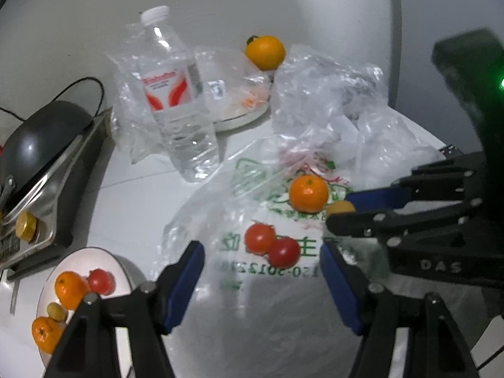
A laser rangefinder at the camera fires one pulse that strikes both the tomatoes and the orange seen at x=265, y=51. Does the reflection off the tomatoes come back earlier?
yes
If the gripper ignored the item closer to the image's top edge, which of the tomatoes or the orange seen at x=265, y=51 would it pick?
the tomatoes
If a cord tied at the lens exactly reached the tomatoes, would it be too short for the orange seen at x=265, y=51?
yes
